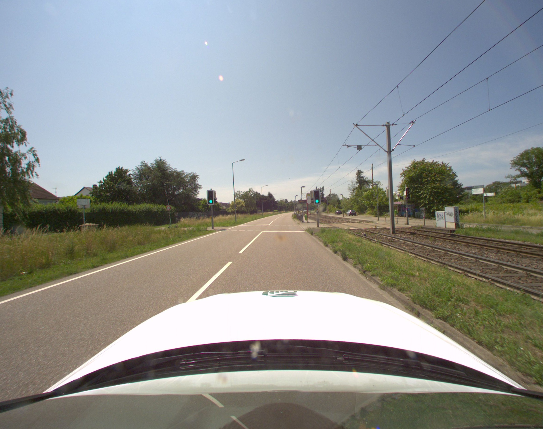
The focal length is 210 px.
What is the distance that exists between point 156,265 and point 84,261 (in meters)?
2.76

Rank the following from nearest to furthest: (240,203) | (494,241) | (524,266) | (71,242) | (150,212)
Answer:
(524,266) → (71,242) → (494,241) → (150,212) → (240,203)

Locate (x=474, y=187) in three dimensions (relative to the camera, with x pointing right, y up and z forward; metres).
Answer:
(18.82, 2.46, 19.28)

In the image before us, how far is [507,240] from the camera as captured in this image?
9651mm

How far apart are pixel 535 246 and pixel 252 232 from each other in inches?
547

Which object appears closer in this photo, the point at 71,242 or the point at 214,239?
the point at 71,242

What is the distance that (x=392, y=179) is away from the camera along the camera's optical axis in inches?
547

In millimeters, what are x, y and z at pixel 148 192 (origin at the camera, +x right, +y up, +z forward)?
(-20752, 3696, 36704)

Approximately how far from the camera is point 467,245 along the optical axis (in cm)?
910

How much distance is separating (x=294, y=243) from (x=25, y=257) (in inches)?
354

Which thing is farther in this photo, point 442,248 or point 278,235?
point 278,235

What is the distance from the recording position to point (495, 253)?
7.14 metres

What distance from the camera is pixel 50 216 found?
74.5 feet

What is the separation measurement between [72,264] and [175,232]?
750 centimetres

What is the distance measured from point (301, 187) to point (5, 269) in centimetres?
2435

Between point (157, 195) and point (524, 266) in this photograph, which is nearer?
point (524, 266)

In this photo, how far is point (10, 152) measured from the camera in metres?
16.9

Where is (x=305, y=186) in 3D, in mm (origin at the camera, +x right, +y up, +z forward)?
(4366, 3524, 27006)

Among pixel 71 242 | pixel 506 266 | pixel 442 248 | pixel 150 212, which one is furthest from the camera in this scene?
pixel 150 212

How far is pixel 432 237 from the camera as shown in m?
11.6

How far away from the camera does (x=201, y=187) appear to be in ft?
147

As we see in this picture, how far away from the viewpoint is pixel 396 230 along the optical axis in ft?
50.0

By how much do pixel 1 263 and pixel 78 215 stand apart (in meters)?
23.6
